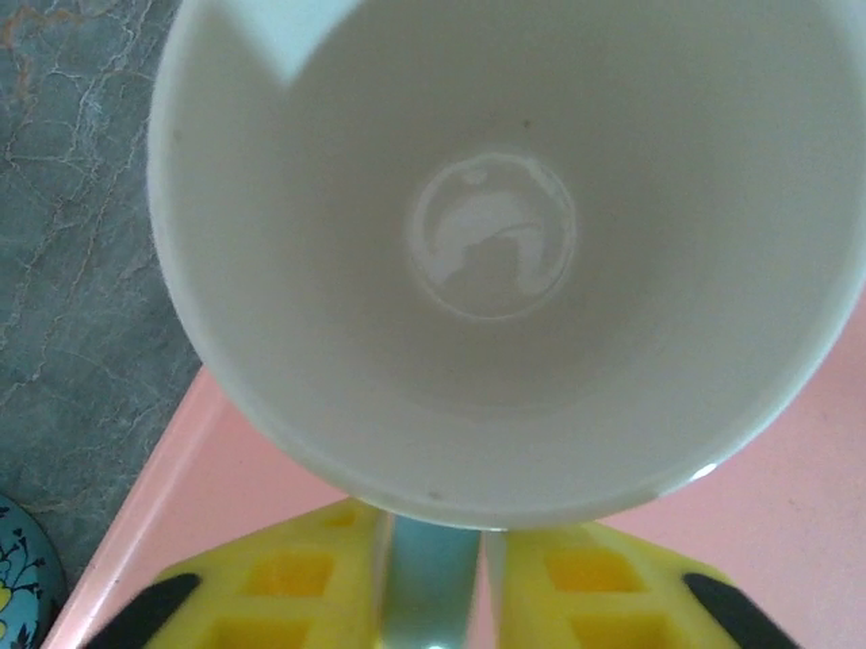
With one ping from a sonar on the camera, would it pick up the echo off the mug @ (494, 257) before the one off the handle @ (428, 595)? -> no
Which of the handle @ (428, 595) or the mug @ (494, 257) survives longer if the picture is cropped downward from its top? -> the handle
